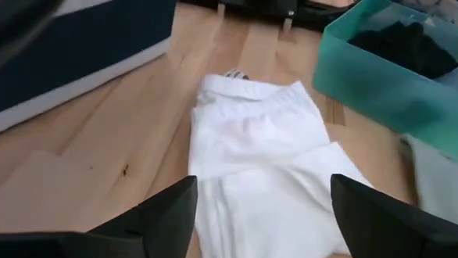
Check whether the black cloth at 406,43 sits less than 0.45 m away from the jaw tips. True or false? True.
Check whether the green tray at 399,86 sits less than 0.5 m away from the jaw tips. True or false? True.
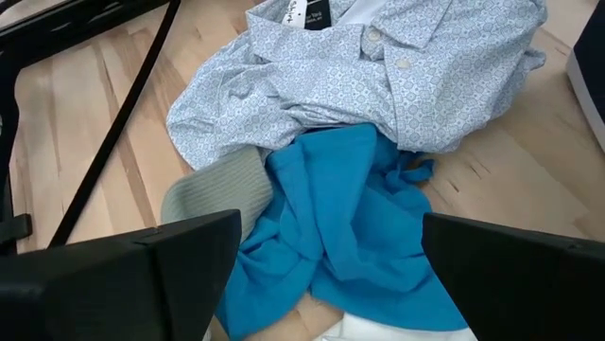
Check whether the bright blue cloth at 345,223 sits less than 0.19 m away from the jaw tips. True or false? True.
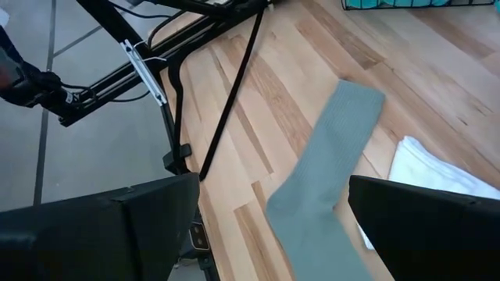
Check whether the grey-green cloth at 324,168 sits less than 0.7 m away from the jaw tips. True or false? True.
